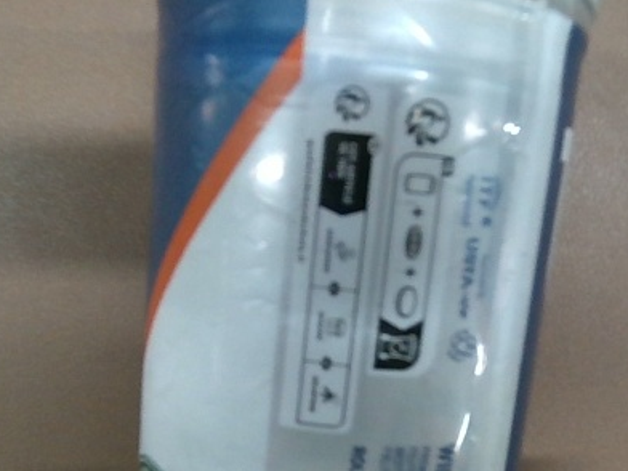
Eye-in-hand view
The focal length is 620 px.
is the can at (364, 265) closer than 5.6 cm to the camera no
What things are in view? A printed package and a brown surface
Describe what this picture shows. A blurry close-up shows a shiny white and blue package with an orange stripe and sideways printed symbols, in front of a plain brown surface.
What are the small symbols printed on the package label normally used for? Showing recycling or disposal instructions
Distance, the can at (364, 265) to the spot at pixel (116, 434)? 10.6 cm
